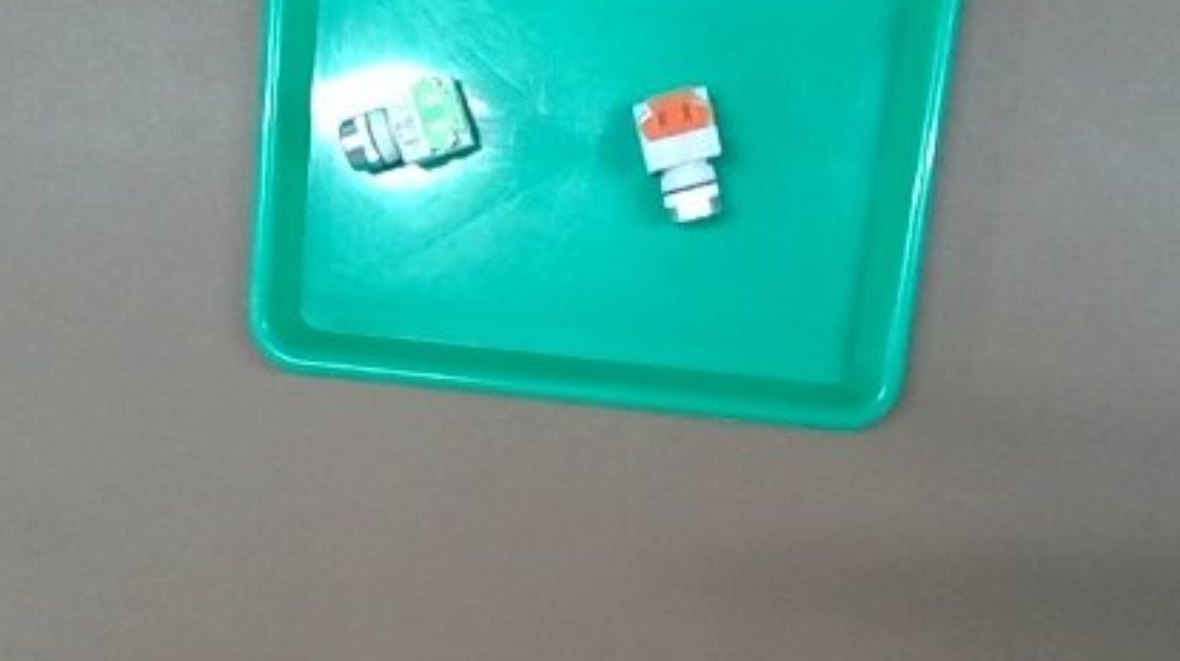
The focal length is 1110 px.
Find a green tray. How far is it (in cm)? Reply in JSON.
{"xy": [523, 269], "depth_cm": 58.5}
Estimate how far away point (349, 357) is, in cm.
57.9
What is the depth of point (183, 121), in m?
0.576
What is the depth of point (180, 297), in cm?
59.3
